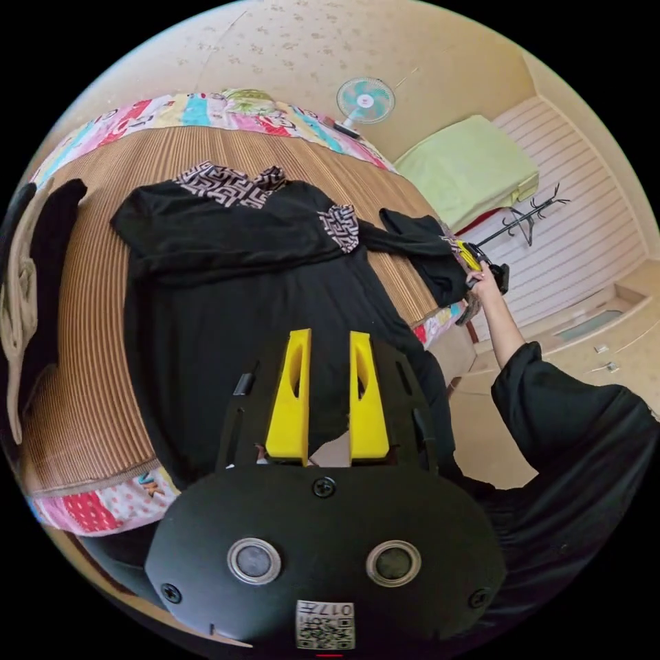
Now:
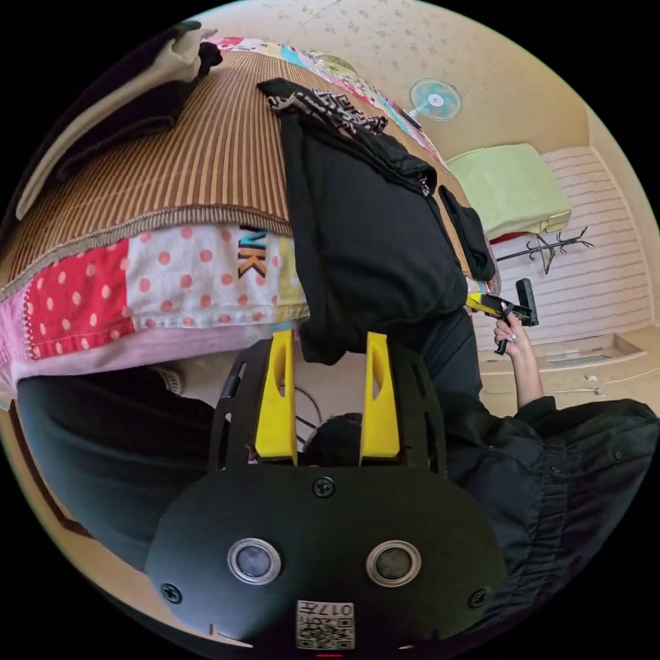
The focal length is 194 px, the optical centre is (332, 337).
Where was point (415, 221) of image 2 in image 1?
[321, 323]
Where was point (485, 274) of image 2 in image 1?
[454, 298]
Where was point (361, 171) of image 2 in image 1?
[228, 305]
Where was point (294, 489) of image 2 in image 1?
on the gripper
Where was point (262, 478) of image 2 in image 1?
on the gripper
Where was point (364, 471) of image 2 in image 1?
on the gripper
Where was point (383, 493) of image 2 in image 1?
on the gripper
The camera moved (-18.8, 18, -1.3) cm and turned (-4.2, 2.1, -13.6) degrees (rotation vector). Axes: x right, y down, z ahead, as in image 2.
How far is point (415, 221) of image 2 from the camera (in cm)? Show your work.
In image 1: (321, 323)
Lens distortion: too large to triangulate
Estimated depth ~ 33.1 cm
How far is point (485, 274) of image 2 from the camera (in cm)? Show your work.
In image 1: (454, 298)
Lens distortion: too large to triangulate
Estimated depth ~ 63.6 cm
